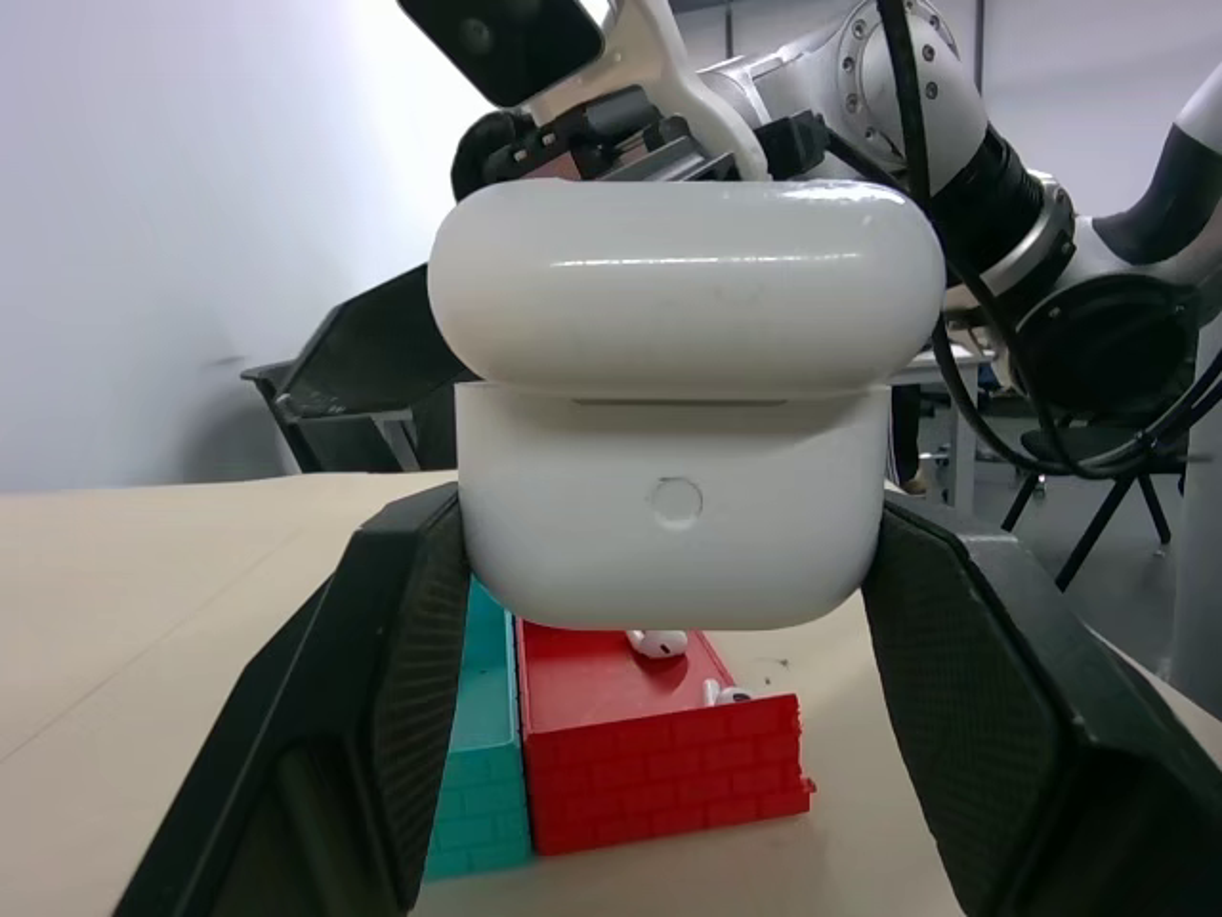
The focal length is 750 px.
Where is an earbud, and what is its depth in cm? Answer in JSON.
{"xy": [655, 644], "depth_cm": 31.2}
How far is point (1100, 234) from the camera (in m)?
0.291
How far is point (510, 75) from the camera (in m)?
0.179
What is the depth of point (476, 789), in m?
0.200
